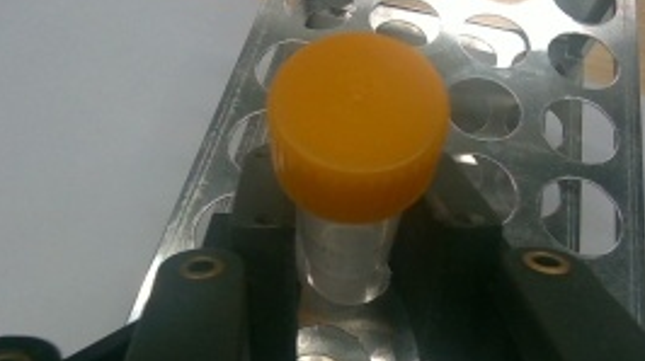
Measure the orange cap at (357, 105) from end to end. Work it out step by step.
True size ≈ 2.0 cm
Edges: (357, 35), (357, 221)
Apparent size = 221 - 35 = 186 px
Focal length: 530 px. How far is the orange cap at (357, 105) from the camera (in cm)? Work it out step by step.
Distance = focal length · true size / apparent size = 530 · 2.0 / 186 = 5.7 cm
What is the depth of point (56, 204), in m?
0.194
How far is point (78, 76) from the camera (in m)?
0.222
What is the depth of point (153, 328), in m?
0.060
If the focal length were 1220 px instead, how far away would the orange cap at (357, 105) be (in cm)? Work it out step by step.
Distance = focal length · true size / apparent size = 1220 · 2.0 / 186 = 13.1 cm
